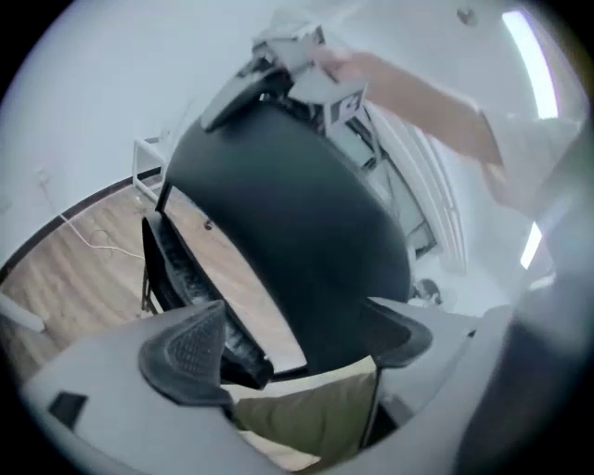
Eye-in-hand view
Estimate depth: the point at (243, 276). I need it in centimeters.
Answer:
About 109.7 cm.
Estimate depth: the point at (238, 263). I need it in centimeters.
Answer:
About 114.6 cm.
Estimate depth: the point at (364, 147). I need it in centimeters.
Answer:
About 192.8 cm.
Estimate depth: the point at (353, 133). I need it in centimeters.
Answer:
About 180.9 cm.
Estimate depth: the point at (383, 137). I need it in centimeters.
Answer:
About 162.8 cm.
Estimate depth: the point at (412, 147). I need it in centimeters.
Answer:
About 155.5 cm.
